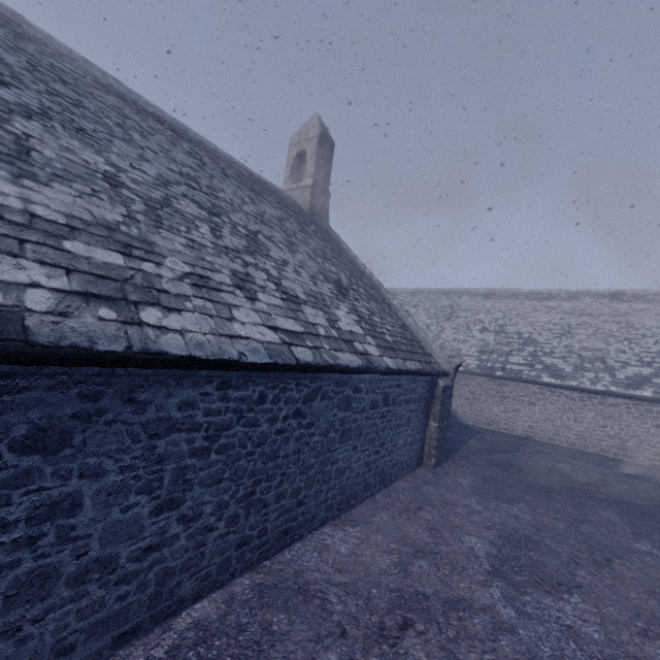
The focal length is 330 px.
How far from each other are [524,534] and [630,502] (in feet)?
17.4

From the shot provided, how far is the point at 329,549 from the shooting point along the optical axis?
17.1ft

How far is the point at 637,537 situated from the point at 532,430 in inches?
399

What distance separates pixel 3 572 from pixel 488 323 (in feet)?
75.3

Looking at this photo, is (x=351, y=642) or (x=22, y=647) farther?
(x=351, y=642)

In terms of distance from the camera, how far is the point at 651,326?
17406mm

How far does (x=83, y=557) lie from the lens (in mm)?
2861

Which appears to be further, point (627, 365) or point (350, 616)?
point (627, 365)

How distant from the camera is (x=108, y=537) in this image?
3.02 meters

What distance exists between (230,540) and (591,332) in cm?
2131

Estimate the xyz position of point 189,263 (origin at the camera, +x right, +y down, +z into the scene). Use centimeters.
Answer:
(-194, -92, 455)

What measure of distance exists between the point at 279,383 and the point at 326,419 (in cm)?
143

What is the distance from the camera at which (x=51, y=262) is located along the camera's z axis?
2.97 metres

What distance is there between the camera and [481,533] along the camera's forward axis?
6340mm

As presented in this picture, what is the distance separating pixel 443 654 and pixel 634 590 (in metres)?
3.95

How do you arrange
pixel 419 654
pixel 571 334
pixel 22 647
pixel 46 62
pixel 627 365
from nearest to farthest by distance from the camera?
pixel 22 647 < pixel 419 654 < pixel 46 62 < pixel 627 365 < pixel 571 334

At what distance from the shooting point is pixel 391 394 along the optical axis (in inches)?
306

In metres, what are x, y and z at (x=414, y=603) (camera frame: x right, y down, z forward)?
(1.09, 3.56, 4.29)

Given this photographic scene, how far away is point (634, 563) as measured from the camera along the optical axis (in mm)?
6008

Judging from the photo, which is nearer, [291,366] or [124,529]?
[124,529]

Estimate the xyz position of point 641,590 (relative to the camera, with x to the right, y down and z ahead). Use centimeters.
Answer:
(494, 413, 523)

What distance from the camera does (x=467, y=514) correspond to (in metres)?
7.10

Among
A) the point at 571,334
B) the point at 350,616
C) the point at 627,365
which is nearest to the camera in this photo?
the point at 350,616
